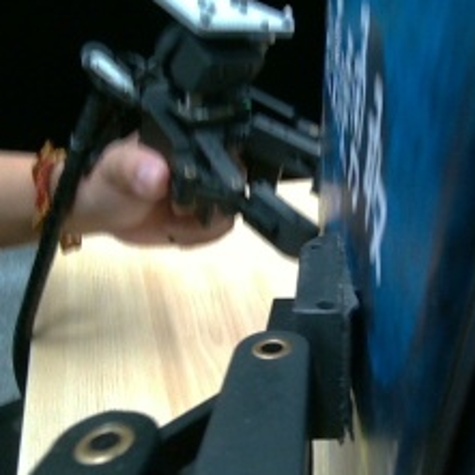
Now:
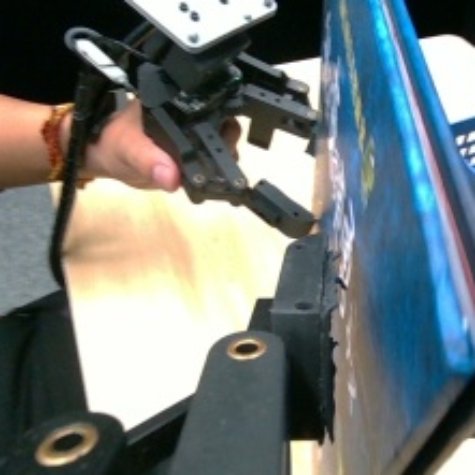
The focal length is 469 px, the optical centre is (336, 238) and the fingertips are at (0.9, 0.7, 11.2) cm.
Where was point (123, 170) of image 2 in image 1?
[109, 197]
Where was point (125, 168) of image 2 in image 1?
[111, 192]
